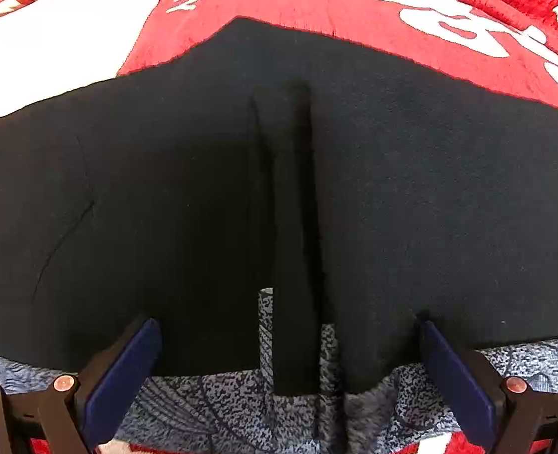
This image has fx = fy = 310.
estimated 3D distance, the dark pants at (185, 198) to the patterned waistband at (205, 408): 9cm
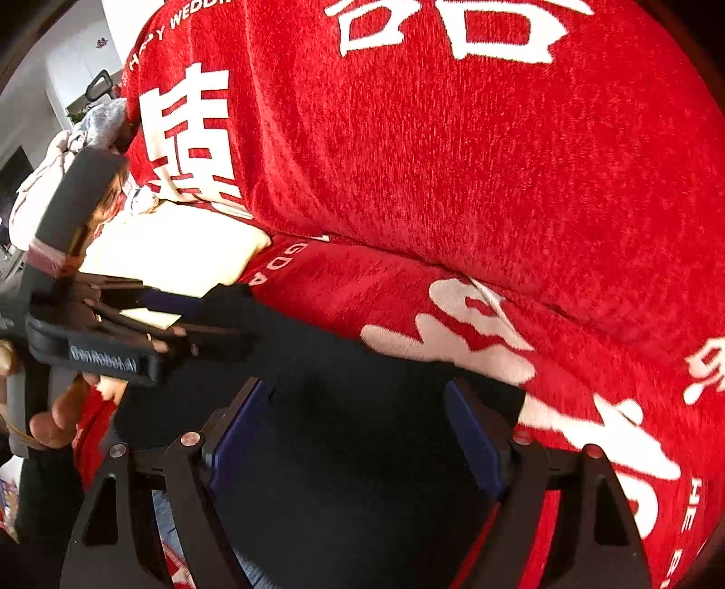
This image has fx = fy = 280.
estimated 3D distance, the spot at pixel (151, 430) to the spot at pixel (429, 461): 18cm
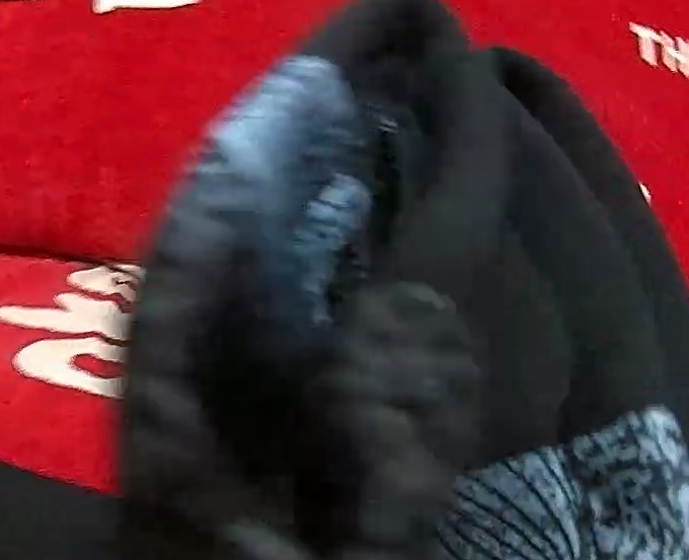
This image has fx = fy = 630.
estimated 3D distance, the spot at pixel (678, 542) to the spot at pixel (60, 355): 38cm
